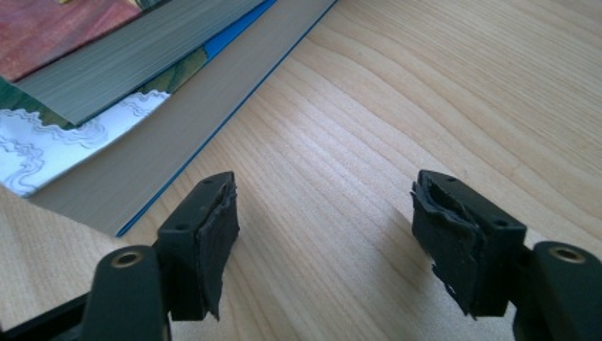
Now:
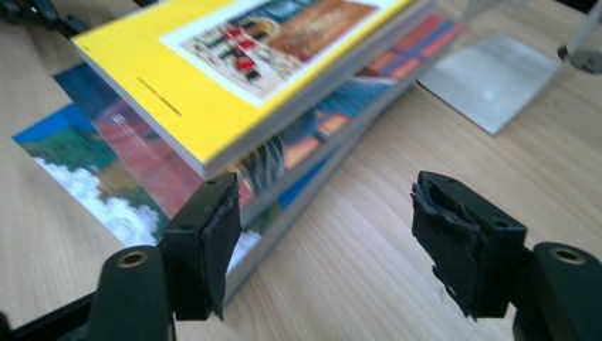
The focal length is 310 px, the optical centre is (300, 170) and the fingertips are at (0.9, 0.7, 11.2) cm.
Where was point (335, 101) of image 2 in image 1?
out of view
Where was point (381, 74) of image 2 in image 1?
out of view
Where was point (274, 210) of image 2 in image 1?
[193, 59]
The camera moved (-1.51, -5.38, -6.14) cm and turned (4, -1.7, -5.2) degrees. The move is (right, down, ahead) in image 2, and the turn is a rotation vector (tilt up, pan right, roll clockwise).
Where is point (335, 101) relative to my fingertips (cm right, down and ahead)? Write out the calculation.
In image 1: out of view, so can't triangulate
Depth: about 18.8 cm
Right of the camera = (x - centre x) * depth / focal length = (335 - 300) * 18.8 / 310 = 2.1 cm
Down from the camera = (y - centre y) * depth / focal length = (101 - 170) * 18.8 / 310 = -4.2 cm
Offset = (right, down, depth) - fingertips = (2.1, -4.2, 18.8) - (0.9, 0.7, 11.2) = (1.2, -4.9, 7.6) cm
Between the fingers? no
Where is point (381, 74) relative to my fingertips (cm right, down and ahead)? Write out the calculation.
In image 1: out of view, so can't triangulate
Depth: about 20.0 cm
Right of the camera = (x - centre x) * depth / focal length = (381 - 300) * 20.0 / 310 = 5.2 cm
Down from the camera = (y - centre y) * depth / focal length = (74 - 170) * 20.0 / 310 = -6.2 cm
Offset = (right, down, depth) - fingertips = (5.2, -6.2, 20.0) - (0.9, 0.7, 11.2) = (4.3, -6.9, 8.8) cm
Between the fingers? no
